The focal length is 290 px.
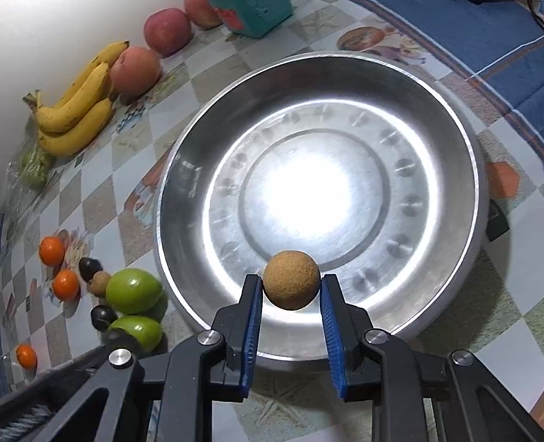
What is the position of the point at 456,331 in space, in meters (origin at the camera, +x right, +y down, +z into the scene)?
(0.110, 0.068, 0.140)

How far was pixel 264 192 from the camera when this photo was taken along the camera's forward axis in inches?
8.77

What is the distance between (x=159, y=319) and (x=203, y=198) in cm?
10.9

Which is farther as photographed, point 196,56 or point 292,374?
point 196,56

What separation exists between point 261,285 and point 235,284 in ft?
0.306

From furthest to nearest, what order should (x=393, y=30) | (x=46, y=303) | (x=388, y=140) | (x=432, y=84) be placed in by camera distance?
(x=46, y=303), (x=393, y=30), (x=388, y=140), (x=432, y=84)

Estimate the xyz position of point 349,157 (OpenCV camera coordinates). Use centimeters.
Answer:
(5.7, -4.7, 20.5)

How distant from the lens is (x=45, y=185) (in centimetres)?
40.1

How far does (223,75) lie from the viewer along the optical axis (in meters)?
0.292

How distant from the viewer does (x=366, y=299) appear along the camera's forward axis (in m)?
0.168

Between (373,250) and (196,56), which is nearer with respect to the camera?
(373,250)

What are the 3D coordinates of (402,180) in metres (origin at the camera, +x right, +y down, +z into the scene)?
(0.090, -0.028, 0.184)

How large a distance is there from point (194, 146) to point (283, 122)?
7.8cm

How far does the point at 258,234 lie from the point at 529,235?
0.638 ft

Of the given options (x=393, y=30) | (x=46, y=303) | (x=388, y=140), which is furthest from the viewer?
(x=46, y=303)

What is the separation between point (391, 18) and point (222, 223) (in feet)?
0.912

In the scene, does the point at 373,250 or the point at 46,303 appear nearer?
the point at 373,250

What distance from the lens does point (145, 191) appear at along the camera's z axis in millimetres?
274

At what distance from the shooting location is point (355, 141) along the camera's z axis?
8.19 inches

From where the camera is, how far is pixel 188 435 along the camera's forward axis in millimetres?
44

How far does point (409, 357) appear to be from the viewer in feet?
0.212

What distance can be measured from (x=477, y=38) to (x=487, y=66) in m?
0.047

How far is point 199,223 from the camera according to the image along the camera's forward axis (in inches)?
8.99
